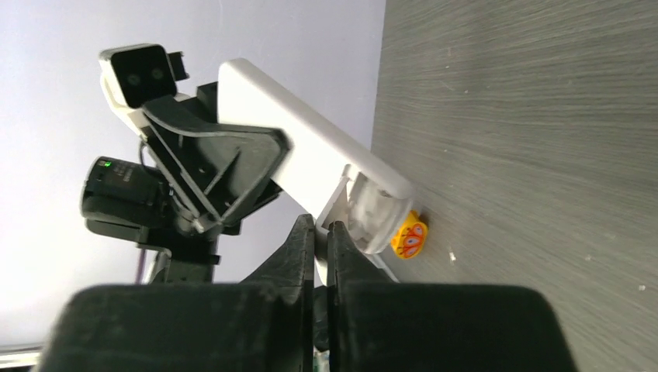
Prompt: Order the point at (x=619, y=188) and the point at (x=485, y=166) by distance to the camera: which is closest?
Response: the point at (x=619, y=188)

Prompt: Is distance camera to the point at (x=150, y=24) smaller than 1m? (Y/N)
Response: Y

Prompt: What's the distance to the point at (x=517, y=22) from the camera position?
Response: 0.299m

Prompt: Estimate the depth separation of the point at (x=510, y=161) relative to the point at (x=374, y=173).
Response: 0.153m

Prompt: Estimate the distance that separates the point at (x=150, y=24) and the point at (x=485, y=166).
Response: 0.617m

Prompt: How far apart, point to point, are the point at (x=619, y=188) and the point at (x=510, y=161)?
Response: 0.097m

